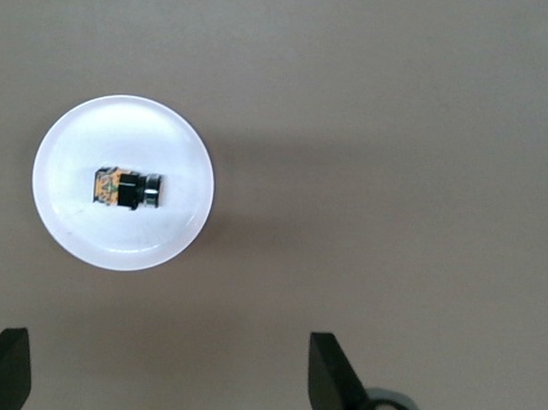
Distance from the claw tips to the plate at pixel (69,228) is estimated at 36.9 centimetres.
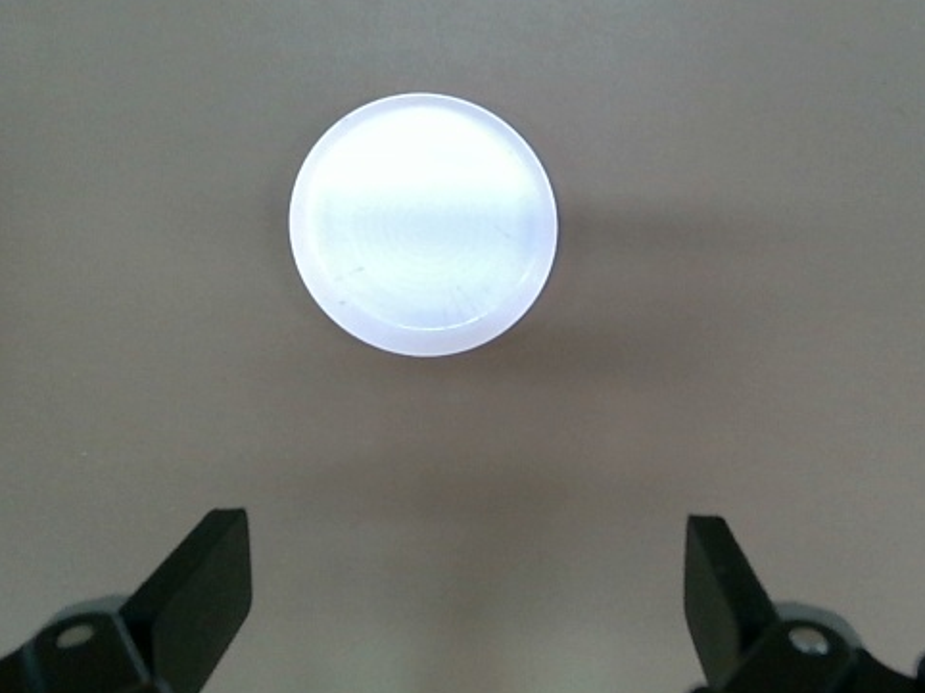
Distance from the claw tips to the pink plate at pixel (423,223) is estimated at 37.6 centimetres.
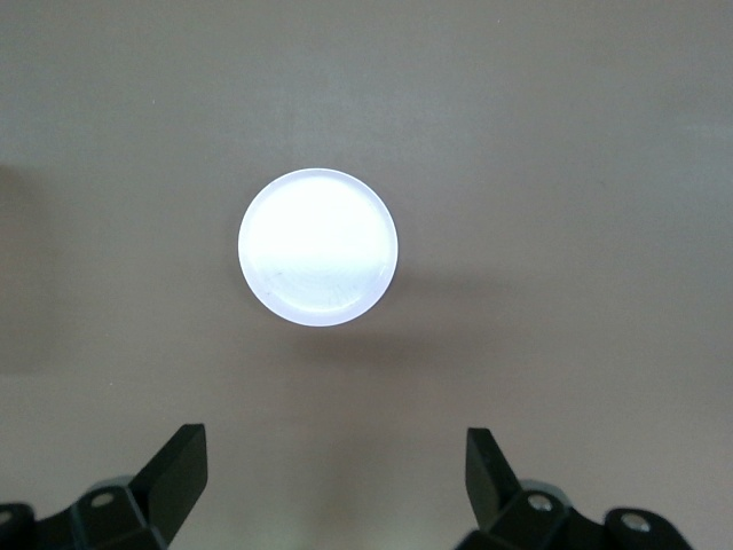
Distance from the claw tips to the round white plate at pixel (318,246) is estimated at 37.7 centimetres.
